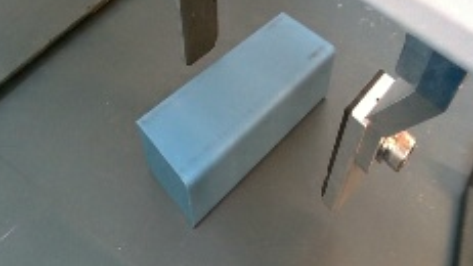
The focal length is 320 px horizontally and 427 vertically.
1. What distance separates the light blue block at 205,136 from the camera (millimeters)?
141 millimeters or so.
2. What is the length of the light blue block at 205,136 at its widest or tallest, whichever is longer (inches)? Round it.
That's around 4 inches.
